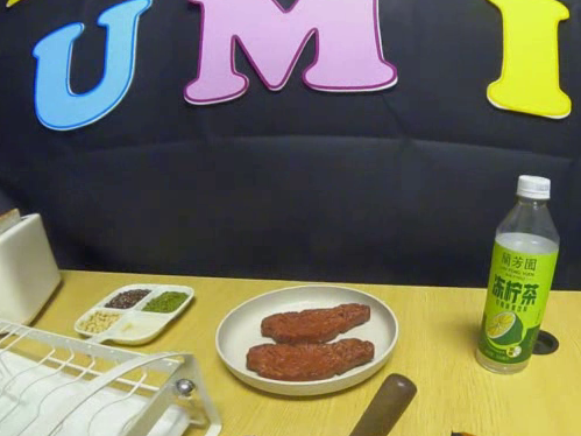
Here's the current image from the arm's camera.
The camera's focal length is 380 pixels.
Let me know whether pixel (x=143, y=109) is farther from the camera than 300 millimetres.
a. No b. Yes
b
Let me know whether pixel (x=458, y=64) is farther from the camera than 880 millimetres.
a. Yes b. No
b
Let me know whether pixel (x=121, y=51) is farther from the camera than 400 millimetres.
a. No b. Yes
b
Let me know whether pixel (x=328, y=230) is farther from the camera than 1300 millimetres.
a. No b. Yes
a
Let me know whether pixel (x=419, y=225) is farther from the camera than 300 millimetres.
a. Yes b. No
a
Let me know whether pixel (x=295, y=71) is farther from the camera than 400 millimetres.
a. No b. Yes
b
